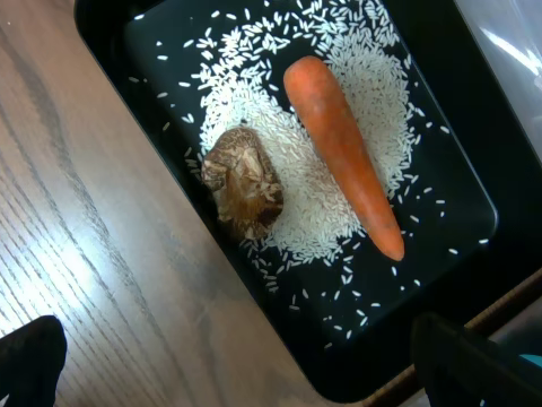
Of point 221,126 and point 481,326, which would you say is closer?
point 221,126

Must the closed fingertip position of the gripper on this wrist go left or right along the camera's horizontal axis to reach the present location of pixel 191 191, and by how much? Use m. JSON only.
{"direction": "left", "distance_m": 0.040}

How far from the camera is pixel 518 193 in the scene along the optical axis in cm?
25.2

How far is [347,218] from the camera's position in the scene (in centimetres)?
24.7

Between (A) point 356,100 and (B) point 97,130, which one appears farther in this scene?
(A) point 356,100

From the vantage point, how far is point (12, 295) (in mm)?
208

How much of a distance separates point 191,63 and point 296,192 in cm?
10.3

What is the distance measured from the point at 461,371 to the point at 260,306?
156 mm

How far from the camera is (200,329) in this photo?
233 millimetres

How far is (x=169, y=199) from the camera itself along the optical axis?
0.225 metres

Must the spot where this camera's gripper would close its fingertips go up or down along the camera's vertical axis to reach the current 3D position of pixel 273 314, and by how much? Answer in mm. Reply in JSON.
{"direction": "down", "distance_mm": 39}

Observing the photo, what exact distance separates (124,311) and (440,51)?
0.838 feet

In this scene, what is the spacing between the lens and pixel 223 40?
0.737 feet

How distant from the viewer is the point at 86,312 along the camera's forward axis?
218 mm

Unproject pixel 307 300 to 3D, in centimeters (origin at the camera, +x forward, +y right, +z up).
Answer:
(24.5, 2.4, -6.4)

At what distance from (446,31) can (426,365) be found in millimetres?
205

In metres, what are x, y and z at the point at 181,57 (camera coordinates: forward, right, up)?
(0.220, -0.055, 0.089)

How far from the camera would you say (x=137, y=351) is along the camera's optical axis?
225 millimetres

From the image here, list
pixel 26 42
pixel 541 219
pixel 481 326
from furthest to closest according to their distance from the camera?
pixel 481 326 > pixel 541 219 > pixel 26 42

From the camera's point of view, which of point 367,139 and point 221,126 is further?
point 367,139

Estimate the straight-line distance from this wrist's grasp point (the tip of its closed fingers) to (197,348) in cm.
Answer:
15.6

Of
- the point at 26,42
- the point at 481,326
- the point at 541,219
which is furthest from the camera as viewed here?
the point at 481,326

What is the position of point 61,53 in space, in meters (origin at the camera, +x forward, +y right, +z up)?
(0.206, -0.124, 0.089)

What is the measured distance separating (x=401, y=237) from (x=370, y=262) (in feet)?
0.091

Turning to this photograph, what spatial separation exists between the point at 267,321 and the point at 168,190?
10.7 centimetres

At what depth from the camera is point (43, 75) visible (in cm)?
20.5

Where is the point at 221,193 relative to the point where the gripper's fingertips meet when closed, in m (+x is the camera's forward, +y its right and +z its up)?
(0.118, -0.020, 0.039)
